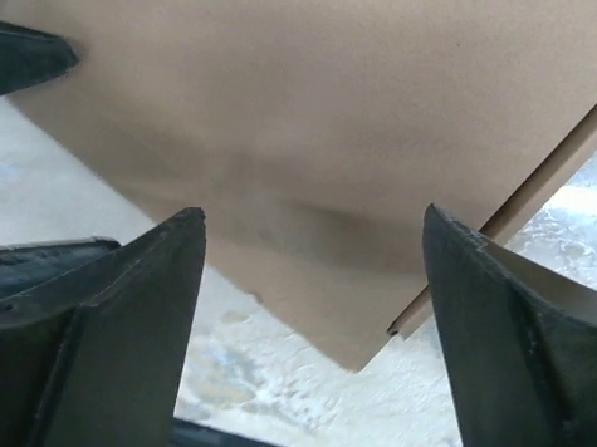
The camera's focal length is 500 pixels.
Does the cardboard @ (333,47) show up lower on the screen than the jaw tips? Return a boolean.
False.
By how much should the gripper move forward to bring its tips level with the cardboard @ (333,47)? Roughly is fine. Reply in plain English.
5 centimetres.
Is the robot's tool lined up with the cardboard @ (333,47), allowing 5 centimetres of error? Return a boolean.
True
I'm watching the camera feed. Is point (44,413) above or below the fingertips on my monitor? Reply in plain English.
Point (44,413) appears below the fingertips in the picture.
